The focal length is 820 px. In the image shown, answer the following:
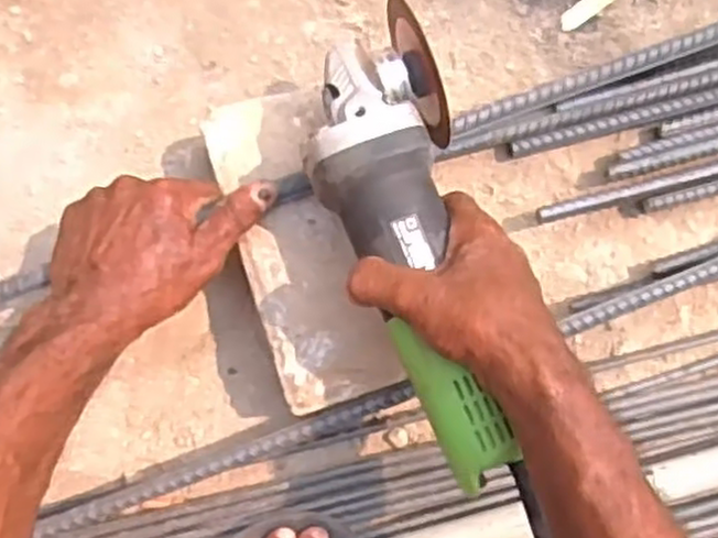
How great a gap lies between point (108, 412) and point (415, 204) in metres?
0.287

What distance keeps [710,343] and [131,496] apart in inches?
17.41

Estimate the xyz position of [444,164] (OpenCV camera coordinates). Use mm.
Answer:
(68, -82, 645)

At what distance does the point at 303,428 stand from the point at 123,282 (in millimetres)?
159

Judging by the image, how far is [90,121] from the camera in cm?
63.8

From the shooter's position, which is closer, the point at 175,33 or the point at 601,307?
the point at 601,307

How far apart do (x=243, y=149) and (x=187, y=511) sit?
0.854 feet

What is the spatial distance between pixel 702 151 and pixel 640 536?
0.381m

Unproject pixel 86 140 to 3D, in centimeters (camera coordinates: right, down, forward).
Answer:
(-19.6, -9.4, 63.6)

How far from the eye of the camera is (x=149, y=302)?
0.491m

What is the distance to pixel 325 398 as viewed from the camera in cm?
54.6

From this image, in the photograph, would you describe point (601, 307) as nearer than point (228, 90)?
Yes

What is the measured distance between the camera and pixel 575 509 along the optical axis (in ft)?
1.185

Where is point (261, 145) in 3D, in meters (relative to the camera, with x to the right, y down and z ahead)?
(-0.063, -0.082, 0.562)

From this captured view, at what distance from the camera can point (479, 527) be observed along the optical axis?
0.581 metres

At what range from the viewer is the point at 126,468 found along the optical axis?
615 mm

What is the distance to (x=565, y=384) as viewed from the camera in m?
0.377

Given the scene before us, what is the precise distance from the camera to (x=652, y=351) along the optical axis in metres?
0.625

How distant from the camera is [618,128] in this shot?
62.5cm

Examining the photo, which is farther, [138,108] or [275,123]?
[138,108]

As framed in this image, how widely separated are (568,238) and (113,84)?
14.38 inches
